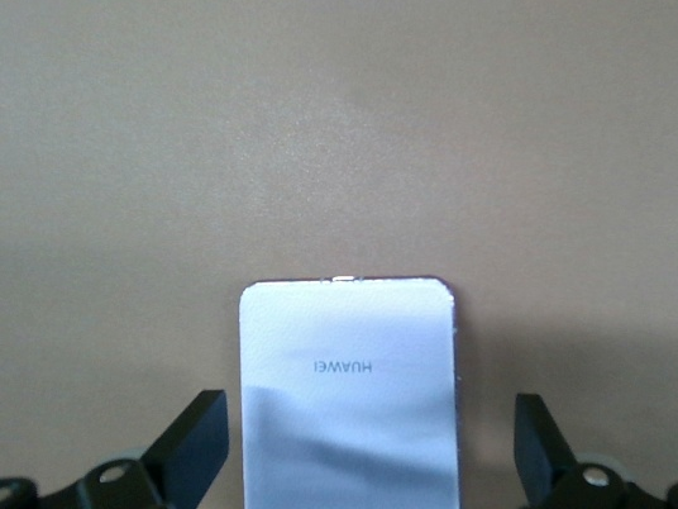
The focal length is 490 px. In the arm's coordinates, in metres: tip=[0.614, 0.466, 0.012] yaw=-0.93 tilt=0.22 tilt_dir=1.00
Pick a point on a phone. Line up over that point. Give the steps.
Phone: at (349, 414)
Where the gripper would land: (375, 405)
Error right in the picture ~ -0.008 m
Error up in the picture ~ -0.002 m
Picture right, in the arm's axes = (cos(yaw), sin(yaw)) = (cos(-0.93), sin(-0.93)) = (0.598, -0.802)
Picture up, in the arm's axes = (-sin(yaw), cos(yaw)) = (0.802, 0.598)
Move = error right * picture right + error up * picture up = -0.008 * (0.598, -0.802) + (-0.002) * (0.802, 0.598) = (-0.006, 0.005) m
New position = tip + move = (0.614, 0.466) + (-0.006, 0.005) = (0.608, 0.471) m
Distance to move = sqrt((-0.006)**2 + 0.005**2) = 0.008 m
Already lined up (within 0.02 m)? 0.008 < 0.02, so yes
